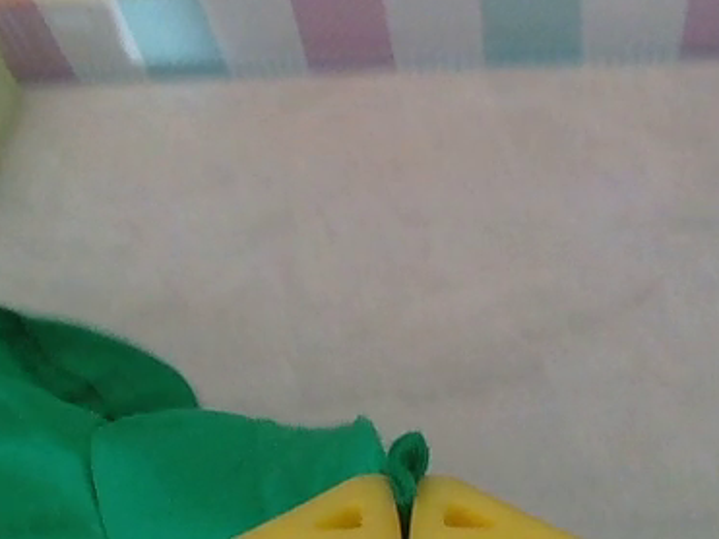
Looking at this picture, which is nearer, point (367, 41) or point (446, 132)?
point (446, 132)

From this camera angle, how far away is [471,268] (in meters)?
0.540

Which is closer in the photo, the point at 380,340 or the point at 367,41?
the point at 380,340

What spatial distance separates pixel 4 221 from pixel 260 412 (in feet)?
1.056

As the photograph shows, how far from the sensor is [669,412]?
44.7 centimetres

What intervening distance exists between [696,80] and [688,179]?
0.117 metres

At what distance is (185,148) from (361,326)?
10.52 inches

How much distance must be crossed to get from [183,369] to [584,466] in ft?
0.895

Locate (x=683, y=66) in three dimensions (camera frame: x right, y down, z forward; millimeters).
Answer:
(276, -173, 628)

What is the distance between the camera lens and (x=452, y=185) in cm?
59.5

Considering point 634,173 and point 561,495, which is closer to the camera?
point 561,495

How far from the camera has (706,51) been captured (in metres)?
0.655

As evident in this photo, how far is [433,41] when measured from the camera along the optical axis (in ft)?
2.294

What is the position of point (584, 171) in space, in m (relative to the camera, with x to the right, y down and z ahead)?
(0.173, -0.076, 0.577)

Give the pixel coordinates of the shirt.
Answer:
(406,458)

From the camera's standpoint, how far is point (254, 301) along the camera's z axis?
1.836ft

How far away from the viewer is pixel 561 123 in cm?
61.4

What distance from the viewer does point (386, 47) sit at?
2.345 ft
